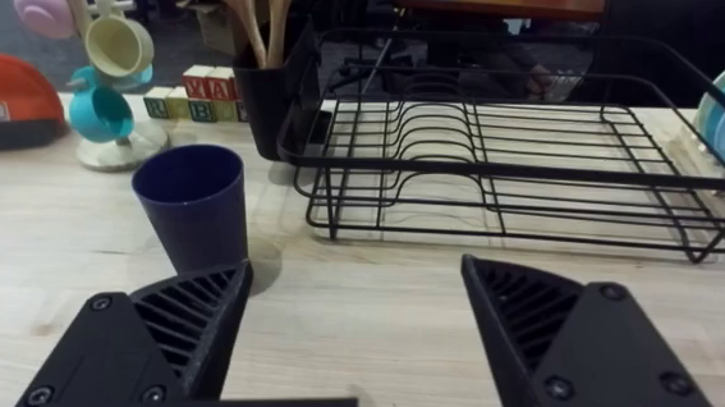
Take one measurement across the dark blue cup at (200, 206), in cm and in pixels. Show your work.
Real span ≈ 6.5 cm
Endpoints: (147, 215), (244, 199)
Span in pixels = √((244 − 147)² + (215 − 199)²) = 98 px
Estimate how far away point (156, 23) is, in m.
3.844
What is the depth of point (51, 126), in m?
0.559
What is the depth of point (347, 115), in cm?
61.2
